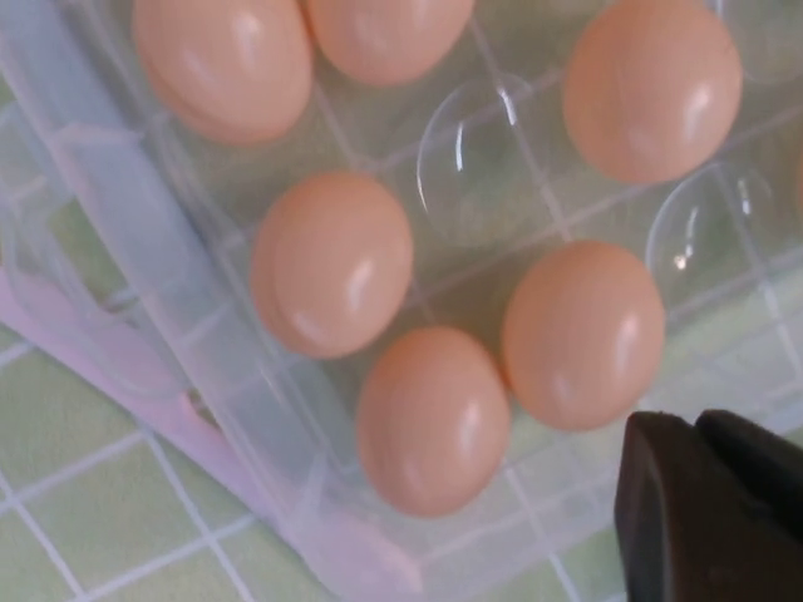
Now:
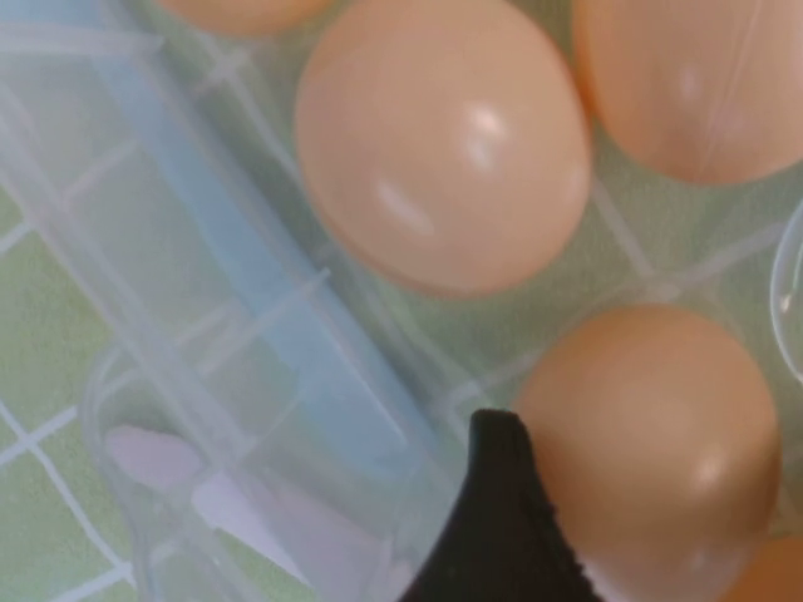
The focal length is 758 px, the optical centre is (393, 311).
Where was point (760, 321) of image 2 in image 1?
[416, 194]
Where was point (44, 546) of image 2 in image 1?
out of view
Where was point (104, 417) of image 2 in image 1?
out of view
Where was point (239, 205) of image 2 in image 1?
[77, 86]
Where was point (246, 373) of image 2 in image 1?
[71, 210]
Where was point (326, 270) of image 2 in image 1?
[139, 141]
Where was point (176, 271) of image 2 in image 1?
[23, 130]
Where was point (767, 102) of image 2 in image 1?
[394, 30]
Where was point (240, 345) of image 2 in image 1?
[68, 189]
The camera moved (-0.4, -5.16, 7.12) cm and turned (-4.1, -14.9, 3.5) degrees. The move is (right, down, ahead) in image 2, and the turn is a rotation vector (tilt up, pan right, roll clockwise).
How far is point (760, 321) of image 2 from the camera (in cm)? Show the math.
Match in image 1: (416, 194)
Lens distortion: small
With the camera's turn undone = (416, 194) rotated by (4.1, 14.9, -3.5) degrees = (612, 124)
Shift in y = 124 − 321 = -197 px
Pixels from centre = 124 − 311 = -187 px
Depth = (focal length × move down − pixels from centre × move ahead) ÷ shift = (758 × (-5.16) − (-187) × 7.12) ÷ (-197) = (-3911.28 − (-1331.44)) ÷ (-197) = -2579.84 ÷ (-197) = 13.1 cm
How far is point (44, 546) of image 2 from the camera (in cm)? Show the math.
Match in image 1: out of view, so can't triangulate
Depth ≈ 18.0 cm
